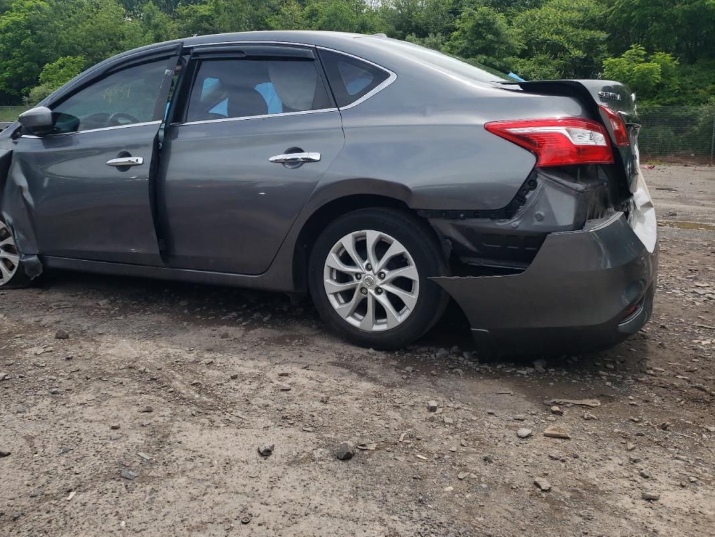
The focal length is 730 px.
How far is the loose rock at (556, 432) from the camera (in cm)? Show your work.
Edges: (543, 432), (570, 435)
True size ≈ 10.7 cm
Size in pixels = sqrt((570 - 543)^2 + (435 - 432)^2) = 27 px
Depth = focal length * true size / size in pixels = 730 * 10.7 / 27 = 289.3 cm
